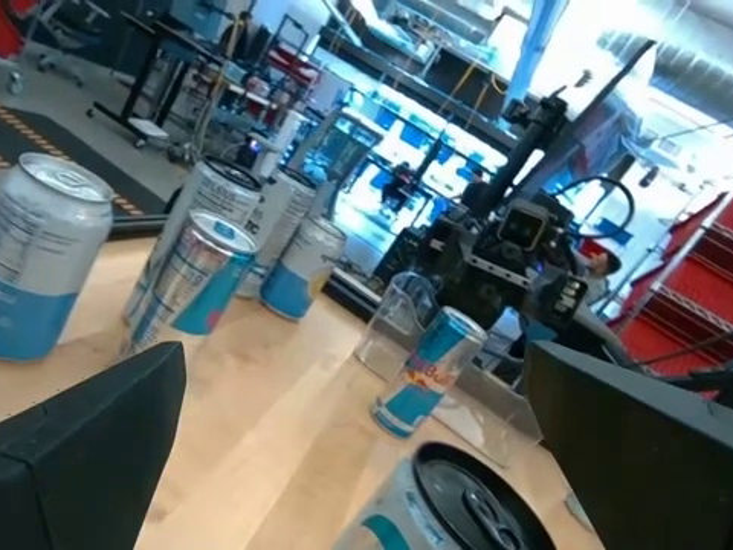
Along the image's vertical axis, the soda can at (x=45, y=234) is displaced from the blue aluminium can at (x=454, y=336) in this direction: up.
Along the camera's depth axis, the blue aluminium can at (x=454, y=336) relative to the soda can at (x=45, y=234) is farther.
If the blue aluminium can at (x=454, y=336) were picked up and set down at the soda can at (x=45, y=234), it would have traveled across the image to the left.
